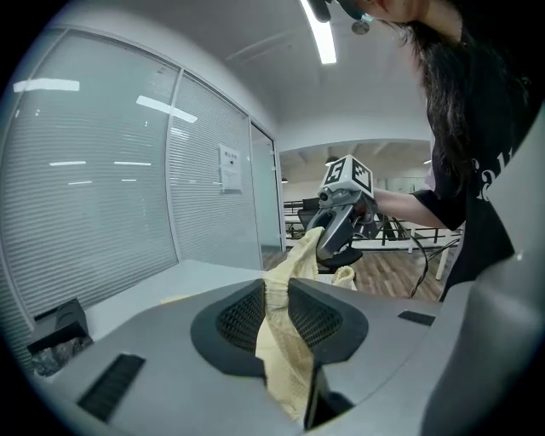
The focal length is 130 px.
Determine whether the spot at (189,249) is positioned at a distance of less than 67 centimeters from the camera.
No
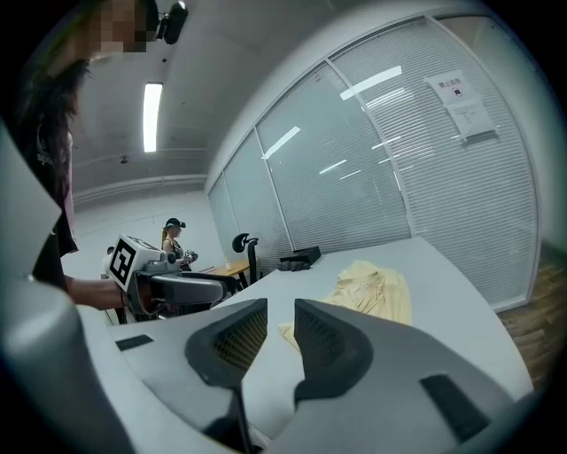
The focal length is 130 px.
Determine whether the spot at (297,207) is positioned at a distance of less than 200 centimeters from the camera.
Yes
